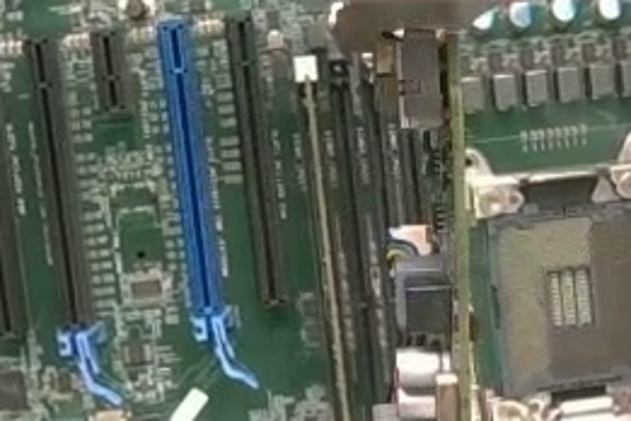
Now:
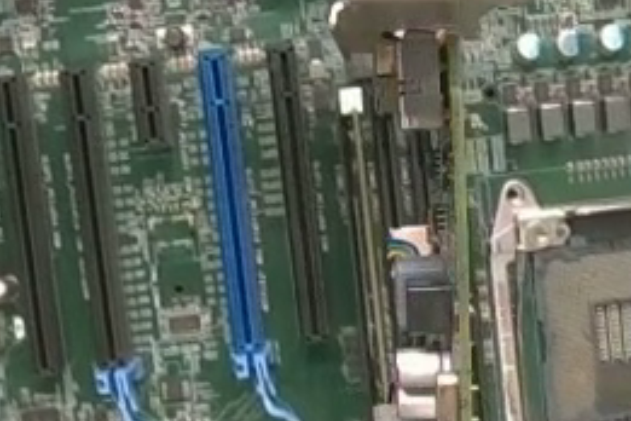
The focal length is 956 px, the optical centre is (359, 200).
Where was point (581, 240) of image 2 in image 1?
[534, 208]
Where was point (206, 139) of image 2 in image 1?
[166, 107]
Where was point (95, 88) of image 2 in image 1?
[58, 58]
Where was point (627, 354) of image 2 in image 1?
[580, 320]
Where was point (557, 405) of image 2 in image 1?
[511, 369]
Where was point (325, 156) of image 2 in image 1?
[283, 124]
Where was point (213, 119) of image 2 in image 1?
[173, 88]
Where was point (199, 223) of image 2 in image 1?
[160, 190]
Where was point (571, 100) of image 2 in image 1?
[525, 70]
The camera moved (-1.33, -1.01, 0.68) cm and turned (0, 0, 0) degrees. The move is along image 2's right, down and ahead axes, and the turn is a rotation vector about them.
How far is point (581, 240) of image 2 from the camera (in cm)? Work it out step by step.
In image 1: (534, 208)
Lens distortion: small
With the camera's turn undone = (534, 208) rotated by (0, 0, 0) degrees = (534, 208)
Shift in x = 534 - 581 = -47 px
Pixels from centre = 534 - 359 = 175 px
Depth = (focal length * move right - pixels from centre * move ahead) / shift = (956 * (-1.33) - 175 * 0.68) / (-47) = (-1271.48 - 119) / (-47) = -1390.48 / (-47) = 29.6 cm
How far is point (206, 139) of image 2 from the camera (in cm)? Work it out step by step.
In image 1: (166, 107)
Lens distortion: small
With the camera's turn undone = (166, 107) rotated by (0, 0, 0) degrees = (166, 107)
Shift in x = 166 - 206 = -40 px
Pixels from centre = 166 - 359 = -193 px
Depth = (focal length * move right - pixels from centre * move ahead) / shift = (956 * (-1.33) - (-193) * 0.68) / (-40) = (-1271.48 - (-131.24)) / (-40) = -1140.24 / (-40) = 28.5 cm
